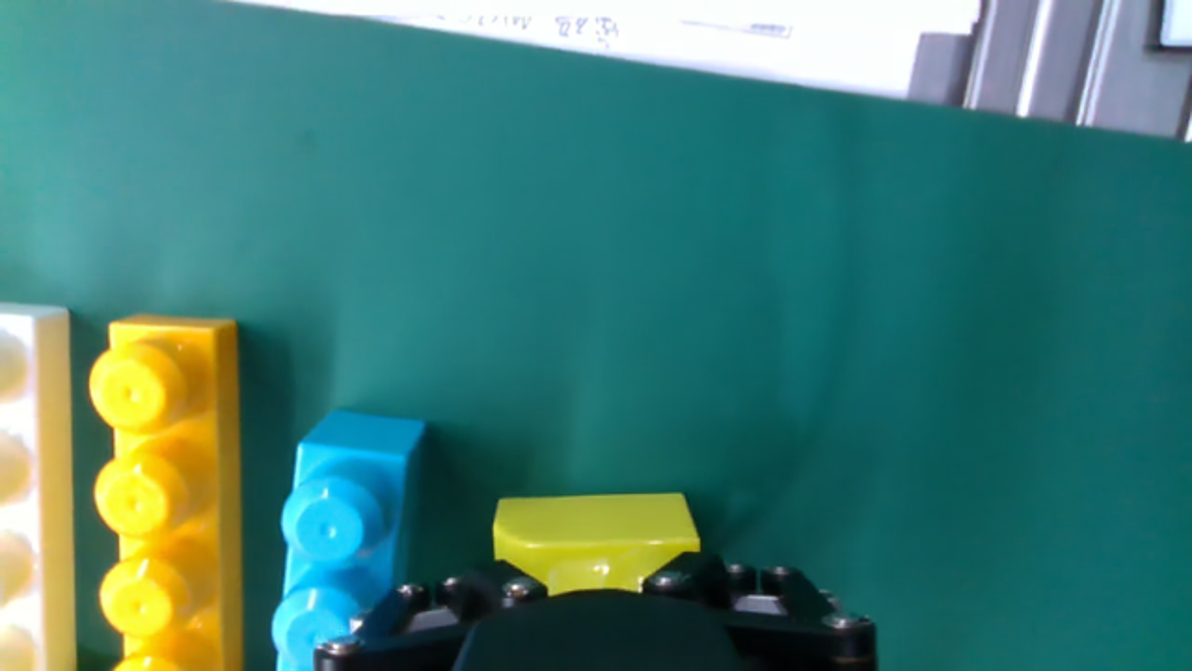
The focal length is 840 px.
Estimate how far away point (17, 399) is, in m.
0.250
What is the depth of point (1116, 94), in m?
0.277
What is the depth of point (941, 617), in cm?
30.8
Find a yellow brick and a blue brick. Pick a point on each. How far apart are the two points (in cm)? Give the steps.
Yellow brick: at (585, 541), depth: about 21.6 cm
Blue brick: at (345, 513), depth: about 22.7 cm
Gap across the image: about 6.5 cm
Depth gap = 22.7 - 21.6 = 1.1 cm
Straight-line distance = sqrt(gap across the image^2 + depth gap^2) = sqrt(6.5^2 + 1.1^2) = 6.6 cm
